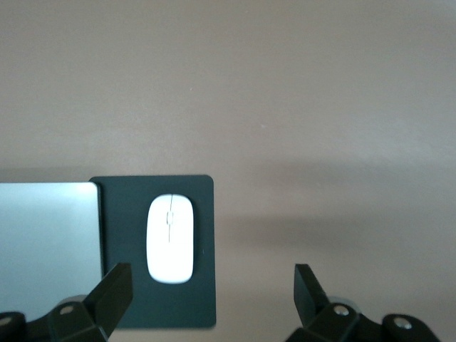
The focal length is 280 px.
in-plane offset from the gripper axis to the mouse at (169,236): Left by 65 mm, down by 32 mm
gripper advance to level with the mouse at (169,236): 178 mm
